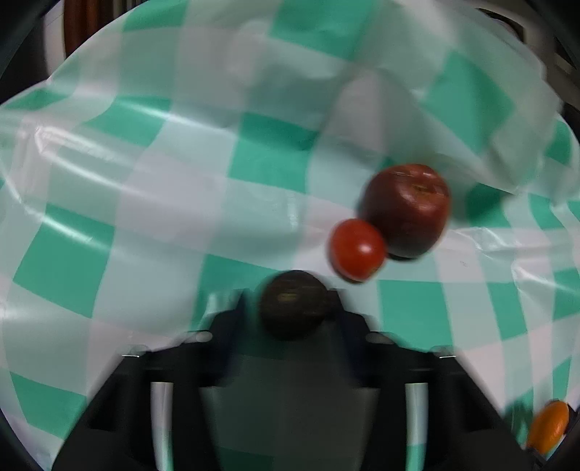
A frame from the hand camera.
### What is the depth value of the point at (364, 113)?
Approx. 12.6 cm

### What's the depth of the point at (172, 175) in this frame?
Approx. 11.3 cm

### Give me the range from the camera to the point at (208, 113).
Approx. 12.9 cm

### Could you tell me how far apart the point at (145, 135) and the point at (172, 175) really are?
Approx. 4.0 cm

### Compare the depth of the point at (140, 241) and the point at (372, 424); which is closer to the camera?
The point at (372, 424)

